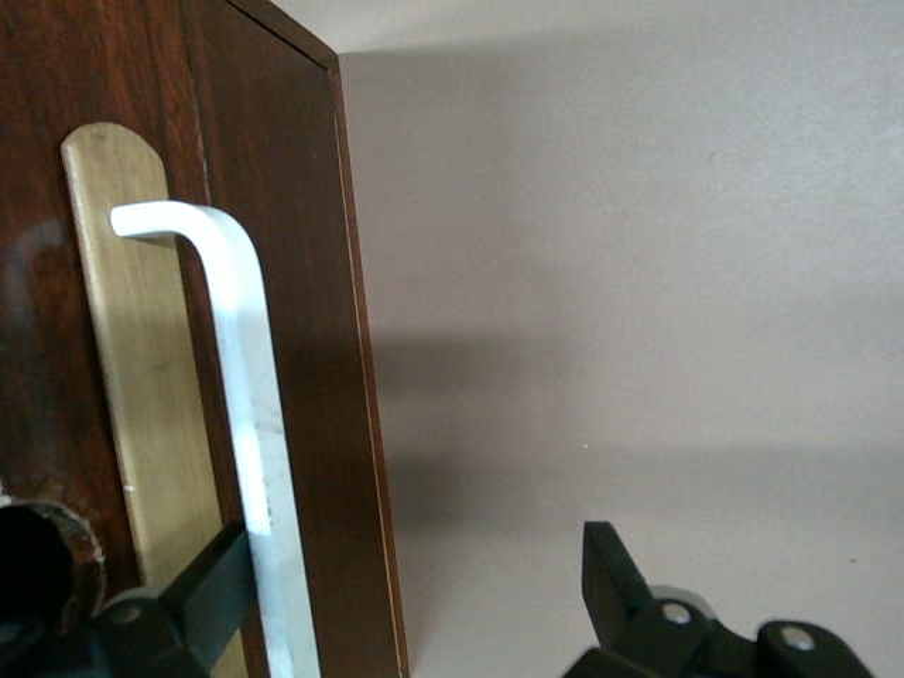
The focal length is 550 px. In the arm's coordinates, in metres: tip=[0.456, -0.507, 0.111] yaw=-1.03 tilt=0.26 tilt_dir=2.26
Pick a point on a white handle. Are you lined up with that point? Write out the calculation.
White handle: pixel (223, 246)
Spot straight below the gripper: (497, 436)
Error right in the image ≈ -0.031 m
Error up in the image ≈ 0.090 m
Image right, in the arm's axes = (cos(yaw), sin(yaw)) = (cos(-1.03), sin(-1.03)) = (0.515, -0.857)
Image up, in the arm's axes = (-sin(yaw), cos(yaw)) = (0.857, 0.515)
Move = error right × image right + error up × image up = -0.031 × (0.515, -0.857) + 0.090 × (0.857, 0.515) = (0.061, 0.073) m
New position = tip + move = (0.456, -0.507) + (0.061, 0.073) = (0.517, -0.434) m
Distance to move = √(0.061² + 0.073²) = 0.095 m
Lined up (within 0.02 m)? 0.095 ≥ 0.02, so no
